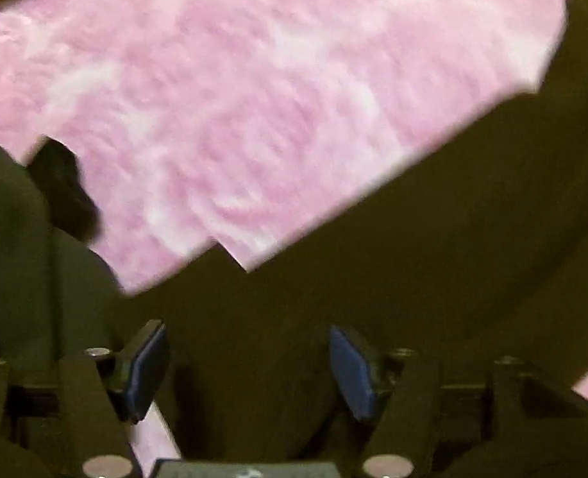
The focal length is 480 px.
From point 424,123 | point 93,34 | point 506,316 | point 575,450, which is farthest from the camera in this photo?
point 93,34

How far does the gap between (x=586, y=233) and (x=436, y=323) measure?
0.075 metres

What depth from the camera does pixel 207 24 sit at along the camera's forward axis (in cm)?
34.3

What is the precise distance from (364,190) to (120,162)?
0.530 ft

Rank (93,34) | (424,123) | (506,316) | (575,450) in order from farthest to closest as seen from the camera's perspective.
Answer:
1. (93,34)
2. (424,123)
3. (506,316)
4. (575,450)

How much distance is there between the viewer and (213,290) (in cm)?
20.7

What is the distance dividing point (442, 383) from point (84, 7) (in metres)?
0.505

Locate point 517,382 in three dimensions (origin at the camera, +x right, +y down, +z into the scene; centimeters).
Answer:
(4.6, 3.0, 8.7)

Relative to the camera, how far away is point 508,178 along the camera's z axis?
7.32 inches

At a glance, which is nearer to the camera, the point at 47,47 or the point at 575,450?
the point at 575,450

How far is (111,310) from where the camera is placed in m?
0.209

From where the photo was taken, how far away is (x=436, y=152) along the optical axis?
20.8 cm

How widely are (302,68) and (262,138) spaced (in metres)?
0.059

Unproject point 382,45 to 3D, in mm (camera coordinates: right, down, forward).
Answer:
(57, -121, 279)

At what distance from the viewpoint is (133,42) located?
364 millimetres

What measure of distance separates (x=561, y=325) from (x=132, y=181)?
0.805 feet

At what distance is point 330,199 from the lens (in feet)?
0.771

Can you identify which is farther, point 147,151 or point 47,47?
point 47,47

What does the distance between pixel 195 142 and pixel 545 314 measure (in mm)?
215

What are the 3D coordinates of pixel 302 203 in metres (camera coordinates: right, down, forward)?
(0.004, -0.018, 0.238)

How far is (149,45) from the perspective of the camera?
13.92 inches

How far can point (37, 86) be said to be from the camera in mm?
383
